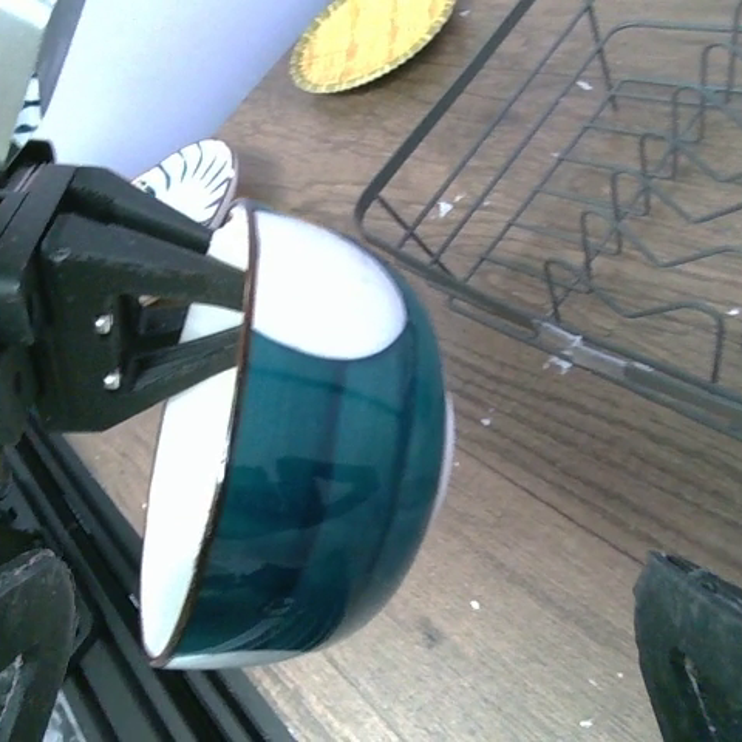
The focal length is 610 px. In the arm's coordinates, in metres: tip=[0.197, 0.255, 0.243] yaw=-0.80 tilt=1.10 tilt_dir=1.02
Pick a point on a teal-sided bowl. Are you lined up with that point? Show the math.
Teal-sided bowl: at (302, 472)
Where the gripper would land if it went straight down: (585, 712)
Offset right in the image: about -0.010 m
Offset up in the image: about 0.022 m
Image right, in the arm's axes = (cos(yaw), sin(yaw)) = (cos(-0.80), sin(-0.80)) = (0.697, -0.717)
Image up, in the arm's axes = (-sin(yaw), cos(yaw)) = (0.717, 0.697)
Move = offset right * image right + offset up * image up = -0.010 * (0.697, -0.717) + 0.022 * (0.717, 0.697) = (0.009, 0.023) m
Goal = tip + move = (0.197, 0.255) + (0.009, 0.023) = (0.206, 0.278) m
Length of the move = sqrt(0.009^2 + 0.023^2) = 0.025 m
Lined up (within 0.02 m)? 0.025 >= 0.02, so no
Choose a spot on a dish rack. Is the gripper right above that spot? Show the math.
Dish rack: at (617, 192)
Where the gripper would land if it went straight down: (585, 712)
Offset right in the image: about 0.083 m
Offset up in the image: about 0.292 m
Image right, in the arm's axes = (cos(yaw), sin(yaw)) = (cos(-0.80), sin(-0.80)) = (0.697, -0.717)
Image up, in the arm's axes = (-sin(yaw), cos(yaw)) = (0.717, 0.697)
Move = offset right * image right + offset up * image up = 0.083 * (0.697, -0.717) + 0.292 * (0.717, 0.697) = (0.267, 0.144) m
Goal = tip + move = (0.197, 0.255) + (0.267, 0.144) = (0.464, 0.399) m
Length of the move = sqrt(0.267^2 + 0.144^2) = 0.303 m
Lined up (within 0.02 m)? 0.303 >= 0.02, so no
